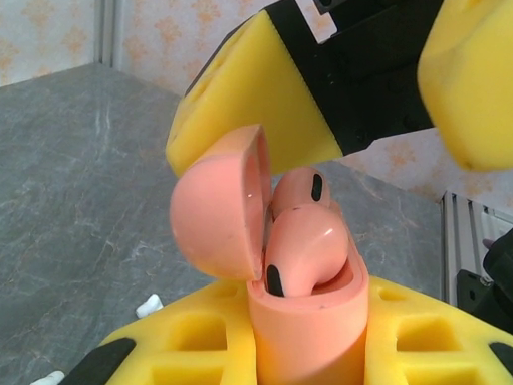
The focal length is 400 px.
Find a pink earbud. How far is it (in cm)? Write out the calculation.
Position in the image: (306, 250)
Edge pixels: (306, 203), (306, 295)
Span in pixels = 295 − 203 = 92 px
True span ≈ 1.5 cm
Distance from the camera = focal length × true span ÷ span in pixels = 400 × 1.5 ÷ 92 = 6.5 cm
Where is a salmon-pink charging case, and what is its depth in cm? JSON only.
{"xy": [308, 336], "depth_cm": 5.9}
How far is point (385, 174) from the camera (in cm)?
74.1
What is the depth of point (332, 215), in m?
0.068
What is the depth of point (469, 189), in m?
0.707
